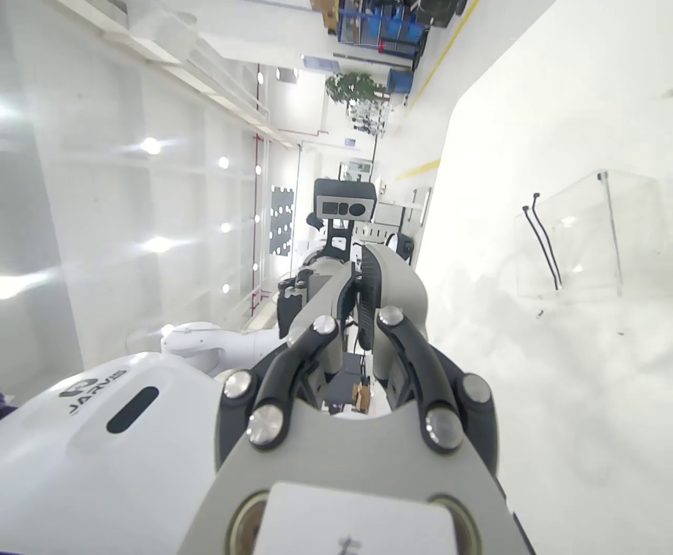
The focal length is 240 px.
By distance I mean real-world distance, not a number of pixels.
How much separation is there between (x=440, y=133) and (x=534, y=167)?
9.498 ft

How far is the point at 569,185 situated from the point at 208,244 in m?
6.28

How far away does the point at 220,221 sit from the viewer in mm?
5663

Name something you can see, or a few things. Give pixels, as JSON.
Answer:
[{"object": "clear box", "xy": [568, 248]}]

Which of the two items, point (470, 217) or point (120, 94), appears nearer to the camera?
point (470, 217)

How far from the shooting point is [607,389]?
0.601 feet

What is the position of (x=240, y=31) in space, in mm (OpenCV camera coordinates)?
(-2004, -3912, 4015)

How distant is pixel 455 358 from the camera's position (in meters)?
0.41

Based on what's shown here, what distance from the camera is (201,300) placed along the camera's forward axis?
5287 mm

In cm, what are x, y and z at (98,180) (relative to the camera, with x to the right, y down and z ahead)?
(-386.9, -119.5, 350.3)

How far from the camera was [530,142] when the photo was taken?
317 millimetres

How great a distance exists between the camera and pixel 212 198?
5413 mm

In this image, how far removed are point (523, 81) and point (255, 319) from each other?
302.43 inches

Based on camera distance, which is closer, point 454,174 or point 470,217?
point 470,217

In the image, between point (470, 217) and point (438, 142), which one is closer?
point (470, 217)

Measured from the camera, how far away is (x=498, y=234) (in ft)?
1.15

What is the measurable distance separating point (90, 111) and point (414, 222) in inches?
195.84

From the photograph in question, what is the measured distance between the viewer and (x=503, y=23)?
1748 millimetres
